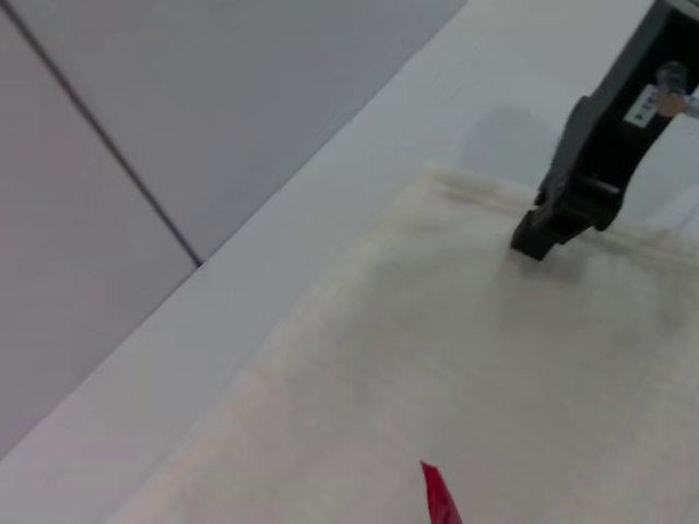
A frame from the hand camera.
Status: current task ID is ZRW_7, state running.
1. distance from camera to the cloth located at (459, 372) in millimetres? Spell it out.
three hundred twenty-four millimetres
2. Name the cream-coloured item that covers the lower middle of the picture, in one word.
Cloth
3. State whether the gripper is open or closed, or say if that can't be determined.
Can't tell from this view
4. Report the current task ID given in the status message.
ZRW_7
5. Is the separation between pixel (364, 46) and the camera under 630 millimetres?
yes
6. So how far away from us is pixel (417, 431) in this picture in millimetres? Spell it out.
three hundred eleven millimetres
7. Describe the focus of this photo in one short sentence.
The photo is rather soft and slightly blurry.
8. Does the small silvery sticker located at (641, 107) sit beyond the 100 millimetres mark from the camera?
yes
